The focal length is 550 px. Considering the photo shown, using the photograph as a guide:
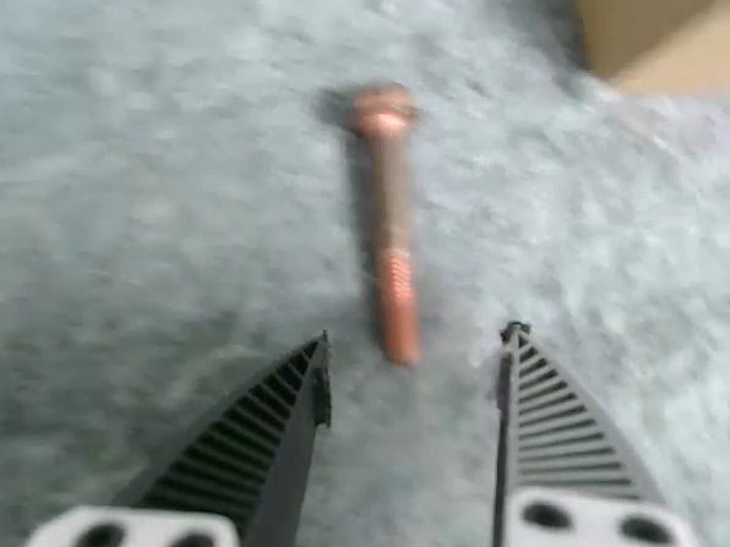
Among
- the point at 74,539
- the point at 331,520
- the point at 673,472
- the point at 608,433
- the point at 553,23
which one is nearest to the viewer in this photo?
the point at 74,539

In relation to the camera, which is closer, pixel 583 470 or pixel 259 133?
pixel 583 470

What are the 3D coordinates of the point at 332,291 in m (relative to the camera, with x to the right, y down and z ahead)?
(-0.009, 0.005, 0.153)

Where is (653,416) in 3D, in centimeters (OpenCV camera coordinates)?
(8.5, 4.2, 16.4)

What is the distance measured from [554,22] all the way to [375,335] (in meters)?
0.12

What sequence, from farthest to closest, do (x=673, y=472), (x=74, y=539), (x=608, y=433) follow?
1. (x=673, y=472)
2. (x=608, y=433)
3. (x=74, y=539)

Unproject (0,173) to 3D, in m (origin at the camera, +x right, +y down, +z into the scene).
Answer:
(-0.094, -0.026, 0.143)

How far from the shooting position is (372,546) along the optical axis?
5.63 inches

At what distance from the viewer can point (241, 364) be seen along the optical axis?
14.5 cm

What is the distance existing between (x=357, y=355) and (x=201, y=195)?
6.1cm

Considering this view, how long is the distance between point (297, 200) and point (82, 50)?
0.07m

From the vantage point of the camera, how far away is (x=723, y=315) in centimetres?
17.5

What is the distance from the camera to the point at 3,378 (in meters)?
0.13

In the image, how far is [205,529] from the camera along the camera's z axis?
73 mm

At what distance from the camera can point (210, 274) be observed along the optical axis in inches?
5.82

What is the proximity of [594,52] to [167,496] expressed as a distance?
18.0 cm

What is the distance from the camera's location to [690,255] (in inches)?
6.93

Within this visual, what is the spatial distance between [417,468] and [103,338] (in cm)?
8.8

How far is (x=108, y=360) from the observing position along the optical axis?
0.14 meters

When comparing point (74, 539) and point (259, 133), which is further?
point (259, 133)

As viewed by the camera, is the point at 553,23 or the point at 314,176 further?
the point at 553,23

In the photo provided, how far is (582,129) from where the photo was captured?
0.18 meters

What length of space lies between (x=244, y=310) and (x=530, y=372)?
7.7cm
